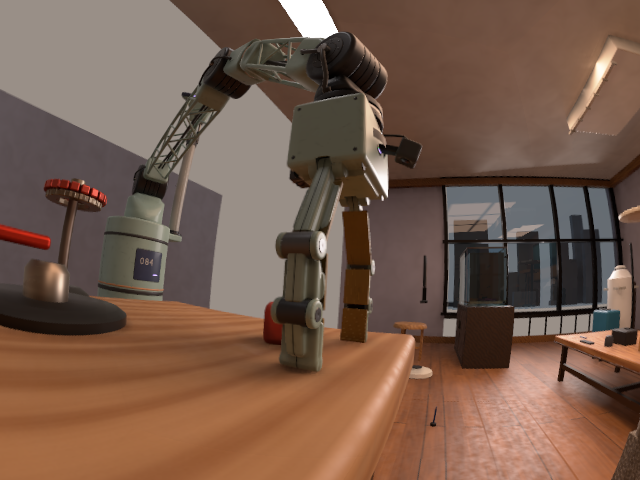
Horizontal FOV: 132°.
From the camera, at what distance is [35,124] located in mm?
2577

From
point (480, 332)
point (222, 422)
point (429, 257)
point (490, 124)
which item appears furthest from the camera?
point (429, 257)

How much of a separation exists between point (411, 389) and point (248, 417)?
2487 mm

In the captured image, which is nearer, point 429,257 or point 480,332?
point 480,332

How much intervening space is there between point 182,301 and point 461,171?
6565 millimetres

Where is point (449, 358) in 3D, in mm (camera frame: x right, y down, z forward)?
(1706, 1561, 3156)

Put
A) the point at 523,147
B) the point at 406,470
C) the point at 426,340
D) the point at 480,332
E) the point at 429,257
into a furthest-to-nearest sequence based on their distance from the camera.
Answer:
the point at 429,257 > the point at 426,340 > the point at 523,147 > the point at 480,332 > the point at 406,470

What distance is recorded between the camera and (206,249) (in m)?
6.79

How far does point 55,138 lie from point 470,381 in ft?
22.45

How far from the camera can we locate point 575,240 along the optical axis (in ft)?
11.36

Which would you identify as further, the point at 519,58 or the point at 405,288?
the point at 405,288

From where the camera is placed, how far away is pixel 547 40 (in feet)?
4.59

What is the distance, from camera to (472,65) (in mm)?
2034

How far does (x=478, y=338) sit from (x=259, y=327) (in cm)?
308.0

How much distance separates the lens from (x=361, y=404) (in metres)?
0.13

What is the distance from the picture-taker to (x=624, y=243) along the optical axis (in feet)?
9.62

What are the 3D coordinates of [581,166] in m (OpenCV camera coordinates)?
(4.545, -1.277, 3.178)

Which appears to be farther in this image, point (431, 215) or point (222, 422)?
point (431, 215)

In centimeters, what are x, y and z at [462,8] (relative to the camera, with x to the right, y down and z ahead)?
(112.1, -182.1, 143.7)

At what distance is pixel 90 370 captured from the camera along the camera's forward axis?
11.0 centimetres

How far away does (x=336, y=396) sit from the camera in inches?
5.72

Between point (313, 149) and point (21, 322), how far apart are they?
0.990 ft

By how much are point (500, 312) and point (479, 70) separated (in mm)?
2583
